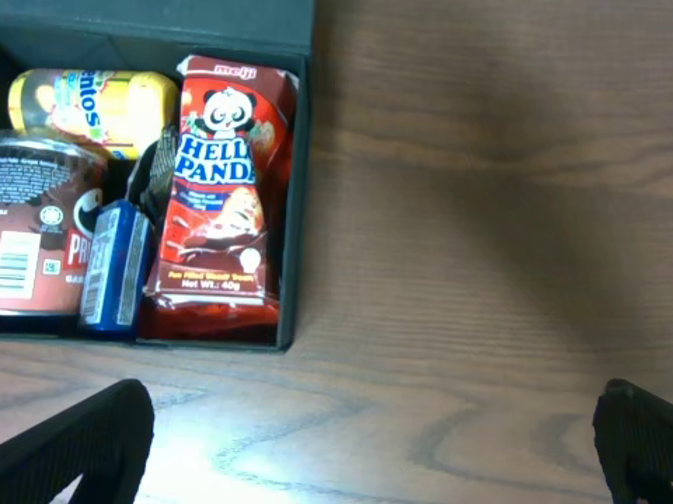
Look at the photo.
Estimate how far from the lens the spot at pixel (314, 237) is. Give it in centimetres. 34.6 centimetres.
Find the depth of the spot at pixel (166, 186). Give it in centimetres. Looks like 27.3 centimetres.
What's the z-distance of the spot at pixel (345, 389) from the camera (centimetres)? Close to 32.9 centimetres.
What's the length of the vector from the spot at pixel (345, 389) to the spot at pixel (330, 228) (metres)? About 0.119 metres, straight-line.
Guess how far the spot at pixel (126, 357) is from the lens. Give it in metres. 0.328 metres, roughly.
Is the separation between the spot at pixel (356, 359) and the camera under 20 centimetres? no
